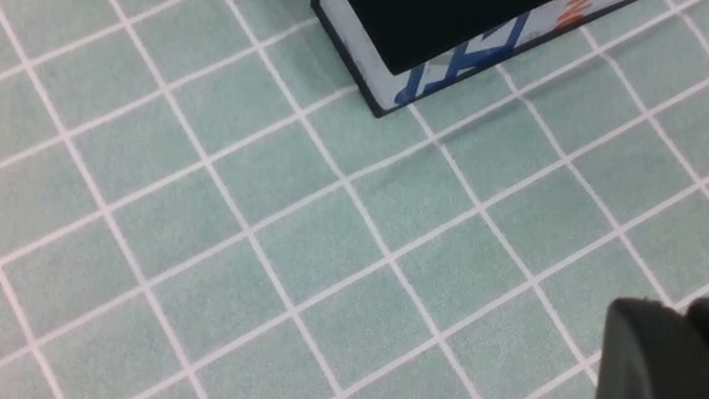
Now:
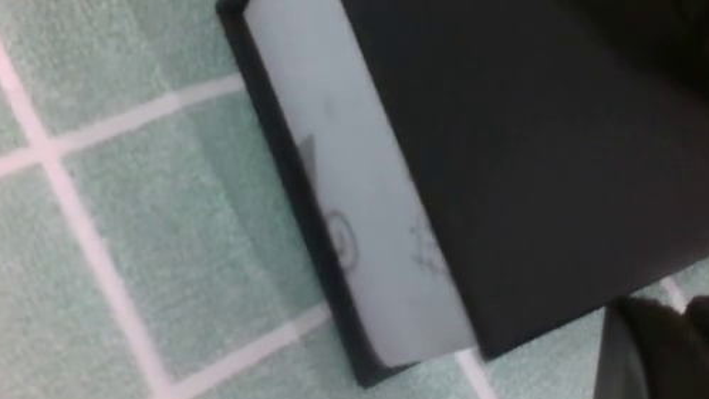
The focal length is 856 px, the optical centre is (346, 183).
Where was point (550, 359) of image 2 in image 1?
[463, 93]
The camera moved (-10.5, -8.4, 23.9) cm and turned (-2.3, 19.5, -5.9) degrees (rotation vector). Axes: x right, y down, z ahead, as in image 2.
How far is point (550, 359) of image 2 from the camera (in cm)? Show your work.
Match in image 1: (463, 93)
Lens distortion: small
Without the rotation = (463, 93) rotated by (2.3, -19.5, 5.9) degrees = (180, 54)
Disparity in x = 180 - 550 = -370 px
Pixels from centre = 180 - 346 = -166 px
Depth = (focal length * move right - pixels from centre * move ahead) / disparity = (856 * (-10.5) - (-166) * 23.9) / (-370) = (-8988 - (-3967.4)) / (-370) = -5020.6 / (-370) = 13.6 cm
